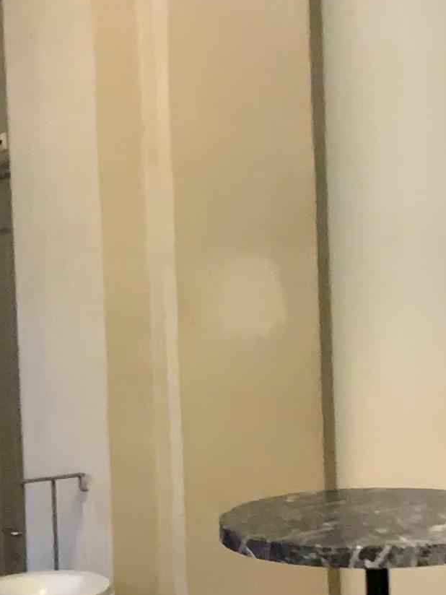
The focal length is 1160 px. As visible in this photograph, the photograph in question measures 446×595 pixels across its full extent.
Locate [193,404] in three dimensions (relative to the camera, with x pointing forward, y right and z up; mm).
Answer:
(3727, -96, -346)

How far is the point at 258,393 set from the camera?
3.85 meters

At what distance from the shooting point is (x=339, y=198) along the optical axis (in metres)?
4.36

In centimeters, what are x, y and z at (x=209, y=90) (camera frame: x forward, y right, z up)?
(377, -4, 67)

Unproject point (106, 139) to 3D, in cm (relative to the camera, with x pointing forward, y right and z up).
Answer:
(382, -38, 52)

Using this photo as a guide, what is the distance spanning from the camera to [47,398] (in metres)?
4.23

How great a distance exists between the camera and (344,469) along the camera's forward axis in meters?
4.36

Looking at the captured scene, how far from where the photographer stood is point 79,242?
3.87 meters

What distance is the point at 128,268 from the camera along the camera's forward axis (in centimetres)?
379

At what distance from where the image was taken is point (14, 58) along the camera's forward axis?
4.41 metres

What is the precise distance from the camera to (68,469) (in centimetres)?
404

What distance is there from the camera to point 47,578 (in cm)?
352
